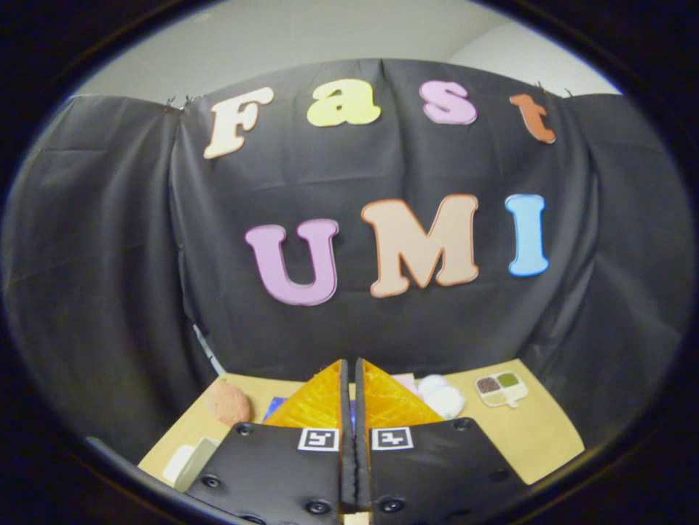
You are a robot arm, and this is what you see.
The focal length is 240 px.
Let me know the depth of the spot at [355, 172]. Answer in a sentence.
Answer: The camera depth at the spot at [355, 172] is 698 millimeters.
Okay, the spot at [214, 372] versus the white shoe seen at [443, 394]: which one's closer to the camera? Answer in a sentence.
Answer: Looking at the spot at [214, 372] and the white shoe seen at [443, 394], the camera sits closer to the white shoe seen at [443, 394].
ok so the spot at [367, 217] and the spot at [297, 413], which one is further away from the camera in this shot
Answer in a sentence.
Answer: Measured from the camera, the farther of the spot at [367, 217] and the spot at [297, 413] is the spot at [367, 217].
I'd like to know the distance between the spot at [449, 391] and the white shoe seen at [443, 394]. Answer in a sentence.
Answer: A string stretched from the spot at [449, 391] to the white shoe seen at [443, 394] would measure 19 millimeters.
